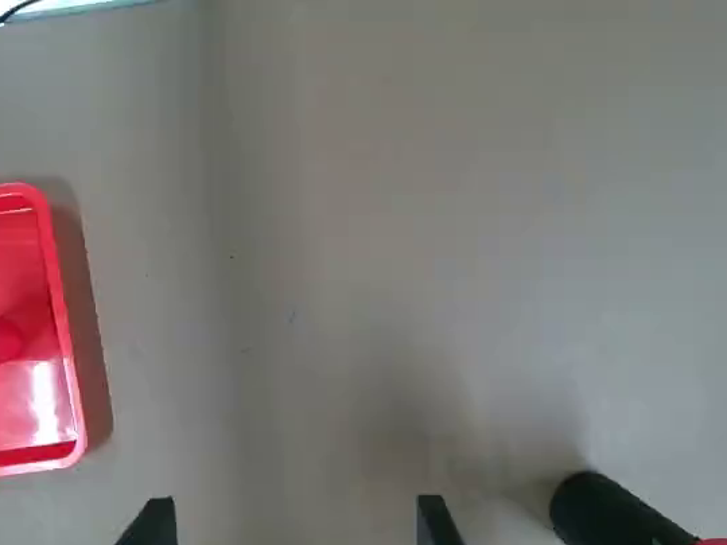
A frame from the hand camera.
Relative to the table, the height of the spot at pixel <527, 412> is 0.0 centimeters.
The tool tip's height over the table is 46.0 centimeters.
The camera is 61.2 centimeters above the table.
